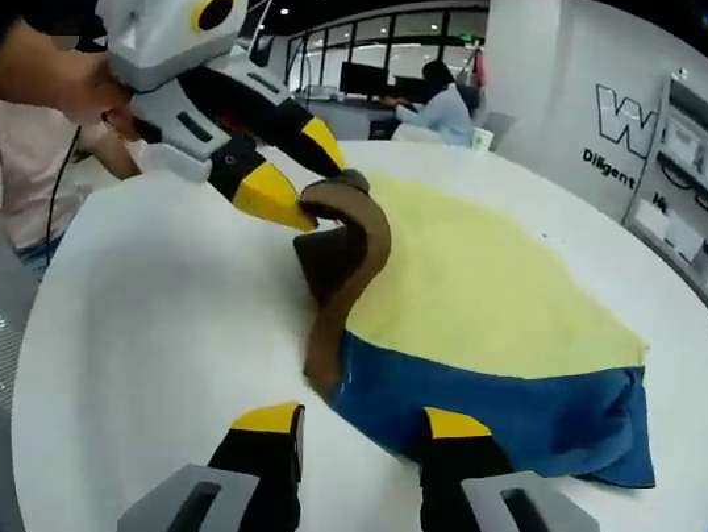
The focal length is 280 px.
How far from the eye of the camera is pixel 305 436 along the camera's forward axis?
0.346ft

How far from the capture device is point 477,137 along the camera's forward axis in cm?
78.7

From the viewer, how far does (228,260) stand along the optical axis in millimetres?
201

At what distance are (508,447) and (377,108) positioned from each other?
2305 mm

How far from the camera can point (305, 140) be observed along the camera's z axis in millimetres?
154

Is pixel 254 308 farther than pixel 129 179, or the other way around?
pixel 129 179

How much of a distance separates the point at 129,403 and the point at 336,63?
19.521 feet

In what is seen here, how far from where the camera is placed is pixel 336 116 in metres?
2.140

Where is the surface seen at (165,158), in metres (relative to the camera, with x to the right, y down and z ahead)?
(-0.096, -0.056, 0.111)

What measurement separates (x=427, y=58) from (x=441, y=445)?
424.7 cm

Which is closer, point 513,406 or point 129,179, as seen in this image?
point 513,406

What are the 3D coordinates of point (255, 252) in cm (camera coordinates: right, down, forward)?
(-7.8, -1.2, 21.3)

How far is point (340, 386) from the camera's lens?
0.416ft

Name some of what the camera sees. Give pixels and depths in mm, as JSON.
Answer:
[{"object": "counter", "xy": [153, 346], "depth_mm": 126}]

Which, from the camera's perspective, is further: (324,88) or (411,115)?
(324,88)

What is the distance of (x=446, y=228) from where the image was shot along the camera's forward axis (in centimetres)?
27.9

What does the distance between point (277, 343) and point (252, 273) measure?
6.7 centimetres

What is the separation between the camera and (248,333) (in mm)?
147
